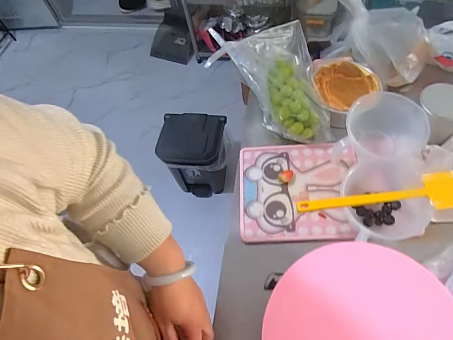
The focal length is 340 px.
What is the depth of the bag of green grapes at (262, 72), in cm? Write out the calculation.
Edges: (271, 27), (308, 143)
True span ≈ 27.4 cm
Span in pixels = √((308 - 271)² + (143 - 27)²) = 122 px
Distance from the camera = focal length · true span / span in pixels = 340 · 27.4 / 122 = 76.4 cm
